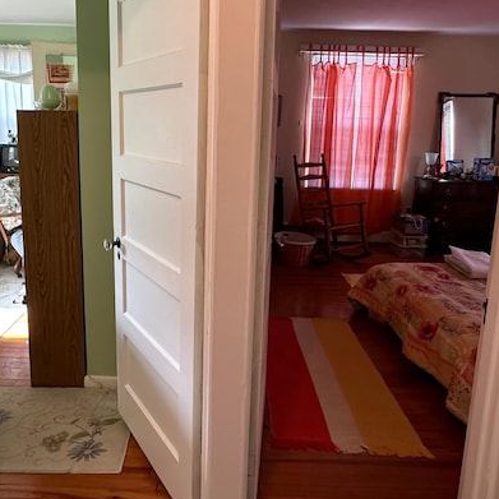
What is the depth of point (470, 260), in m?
3.113
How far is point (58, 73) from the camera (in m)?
2.312
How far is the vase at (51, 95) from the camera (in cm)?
219.1
